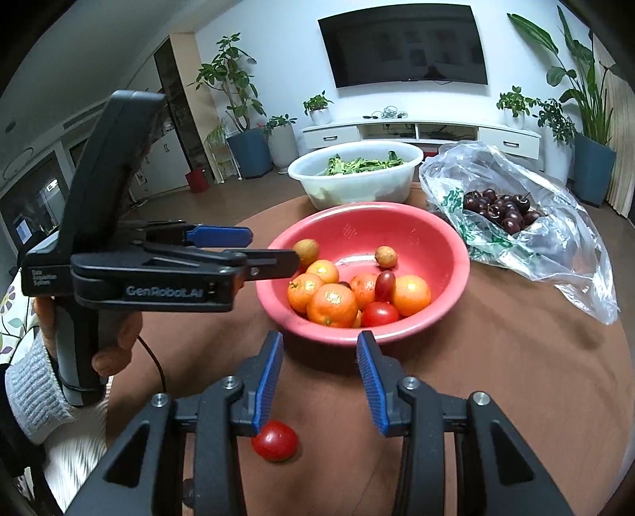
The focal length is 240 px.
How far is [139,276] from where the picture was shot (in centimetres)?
9.3

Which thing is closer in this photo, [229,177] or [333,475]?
[333,475]

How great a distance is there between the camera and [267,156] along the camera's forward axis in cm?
234.8

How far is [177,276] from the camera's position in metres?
0.105

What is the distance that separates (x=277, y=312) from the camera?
174mm

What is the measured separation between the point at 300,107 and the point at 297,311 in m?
2.456

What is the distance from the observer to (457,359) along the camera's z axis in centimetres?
16.2

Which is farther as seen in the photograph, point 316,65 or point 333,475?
point 316,65

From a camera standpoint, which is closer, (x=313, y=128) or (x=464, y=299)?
(x=464, y=299)

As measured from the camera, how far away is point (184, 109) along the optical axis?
2154 millimetres

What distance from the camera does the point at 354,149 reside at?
460 mm

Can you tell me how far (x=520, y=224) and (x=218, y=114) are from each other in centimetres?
317.5

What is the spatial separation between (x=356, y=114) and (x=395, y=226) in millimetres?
2171

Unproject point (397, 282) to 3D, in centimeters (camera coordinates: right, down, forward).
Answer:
(6.7, 0.6, 20.0)

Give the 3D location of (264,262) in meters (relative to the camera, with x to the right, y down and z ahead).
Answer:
(-0.035, -0.009, 0.154)

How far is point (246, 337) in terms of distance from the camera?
0.227m

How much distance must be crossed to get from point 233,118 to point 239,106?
19.5 cm
